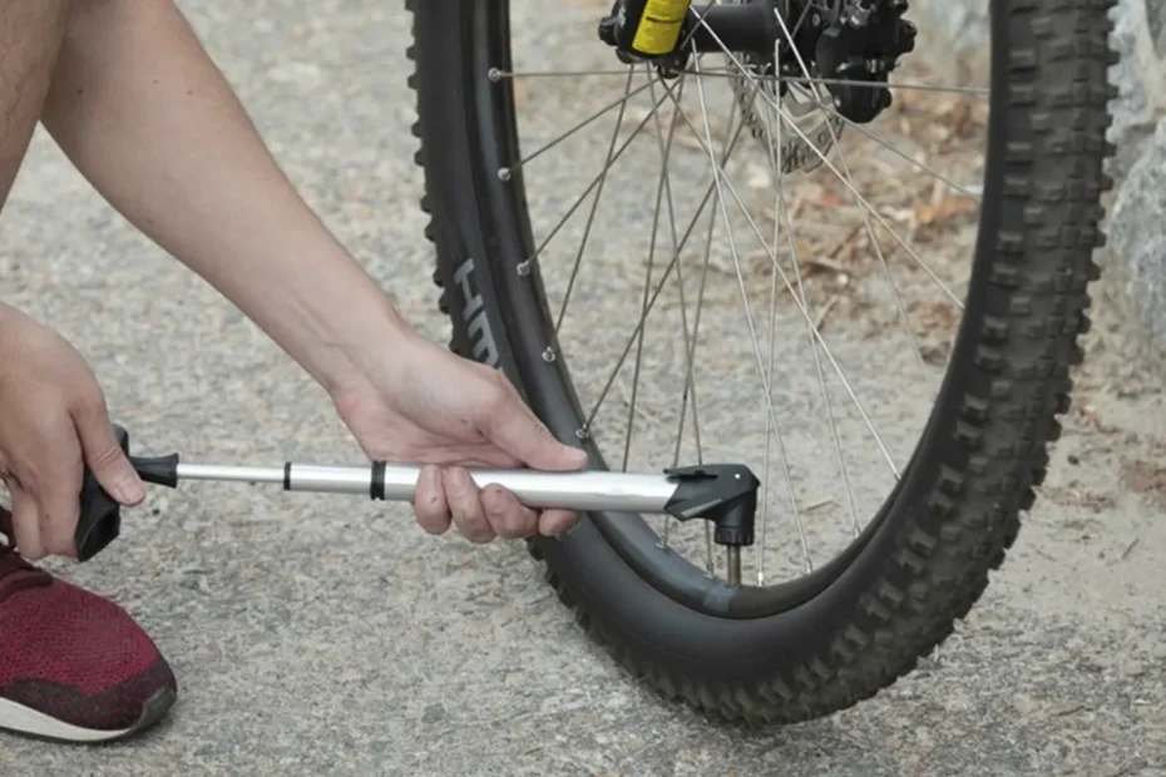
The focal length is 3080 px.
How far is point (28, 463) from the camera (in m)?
1.498
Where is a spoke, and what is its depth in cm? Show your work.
Position in the image: (772, 335)
Opposite edges: (761, 583), (776, 45)
Apparent size = sqrt((776 - 761)^2 + (583 - 45)^2) = 538 px
Real size ≈ 27.0 cm
Distance = focal length * real size / apparent size = 3080 * 27.0 / 538 = 154.6 cm
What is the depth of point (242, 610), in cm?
168.0
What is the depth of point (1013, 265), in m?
1.295
